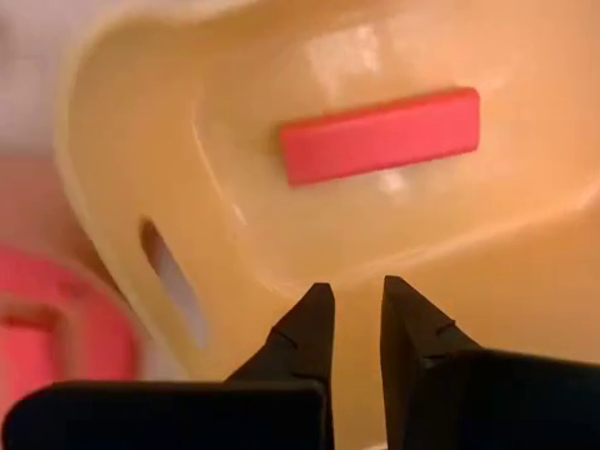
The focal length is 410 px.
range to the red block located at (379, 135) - 0.158 m
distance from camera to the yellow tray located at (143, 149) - 0.157 m
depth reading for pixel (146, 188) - 0.162 m
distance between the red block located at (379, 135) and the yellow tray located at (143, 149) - 0.092 m
